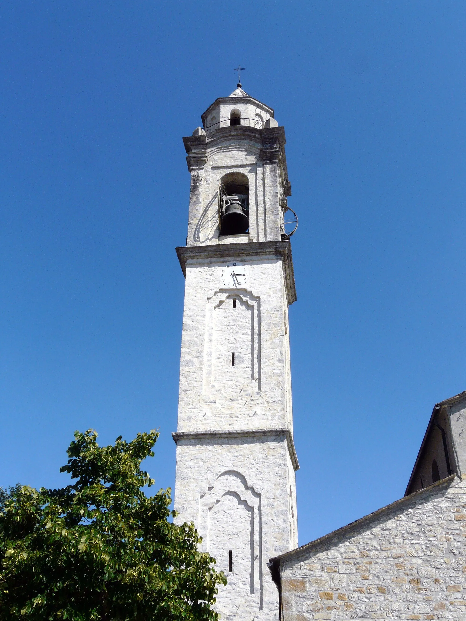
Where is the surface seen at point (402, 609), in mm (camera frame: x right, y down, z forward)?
(3199, 5646, 12019)

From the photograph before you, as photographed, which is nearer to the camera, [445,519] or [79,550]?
[79,550]

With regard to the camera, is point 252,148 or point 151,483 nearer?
point 151,483

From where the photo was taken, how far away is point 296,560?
1270cm

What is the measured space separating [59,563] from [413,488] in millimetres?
13371

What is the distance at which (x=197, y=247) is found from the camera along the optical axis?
19554mm

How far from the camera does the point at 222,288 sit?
1899cm

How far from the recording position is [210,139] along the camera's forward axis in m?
22.1

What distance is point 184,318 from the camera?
729 inches

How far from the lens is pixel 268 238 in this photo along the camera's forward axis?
19.8 meters

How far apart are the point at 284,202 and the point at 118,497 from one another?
13.8 m

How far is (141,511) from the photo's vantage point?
11739mm

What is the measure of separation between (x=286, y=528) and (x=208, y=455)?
2.63 metres

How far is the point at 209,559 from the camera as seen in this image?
11.9 meters

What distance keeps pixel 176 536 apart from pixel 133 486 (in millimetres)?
1197

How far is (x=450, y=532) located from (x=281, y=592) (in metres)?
3.55

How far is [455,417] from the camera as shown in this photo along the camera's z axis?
45.2 ft

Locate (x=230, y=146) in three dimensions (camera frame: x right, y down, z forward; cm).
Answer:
(-10, -567, 2201)

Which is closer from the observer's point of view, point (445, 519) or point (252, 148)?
point (445, 519)

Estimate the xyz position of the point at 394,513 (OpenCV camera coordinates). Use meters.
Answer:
(3.26, 4.10, 12.90)

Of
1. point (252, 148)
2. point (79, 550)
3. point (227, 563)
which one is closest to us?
point (79, 550)

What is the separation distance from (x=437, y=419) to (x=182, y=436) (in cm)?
631

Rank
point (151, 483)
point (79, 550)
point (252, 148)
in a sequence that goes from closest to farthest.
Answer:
1. point (79, 550)
2. point (151, 483)
3. point (252, 148)
